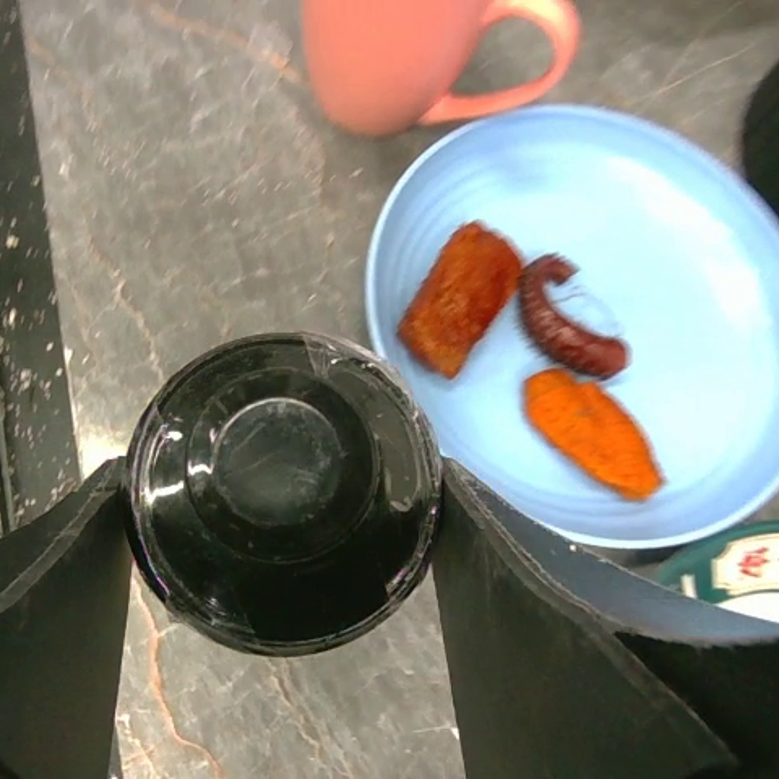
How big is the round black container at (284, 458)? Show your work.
True span ~ 5.6 cm
Opposite edges: (284, 335), (284, 654)
Span in the image = 654 - 335 = 319 px
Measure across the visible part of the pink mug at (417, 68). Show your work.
True span ~ 10.7 cm
Opposite edges: (309, 68), (565, 68)
Span in the image = 565 - 309 = 256 px
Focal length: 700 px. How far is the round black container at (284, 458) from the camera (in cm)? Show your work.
Depth = focal length * true span / span in the image = 700 * 5.6 / 319 = 12.3 cm
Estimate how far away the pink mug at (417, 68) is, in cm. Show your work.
Depth = focal length * true span / span in the image = 700 * 10.7 / 256 = 29.3 cm
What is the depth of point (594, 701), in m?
0.066
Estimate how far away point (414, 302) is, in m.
0.292
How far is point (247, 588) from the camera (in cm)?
11.6
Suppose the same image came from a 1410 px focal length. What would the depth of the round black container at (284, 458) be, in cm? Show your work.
Depth = focal length * true span / span in the image = 1410 * 5.6 / 319 = 24.8 cm
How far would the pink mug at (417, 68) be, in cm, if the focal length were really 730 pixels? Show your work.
Depth = focal length * true span / span in the image = 730 * 10.7 / 256 = 30.5 cm
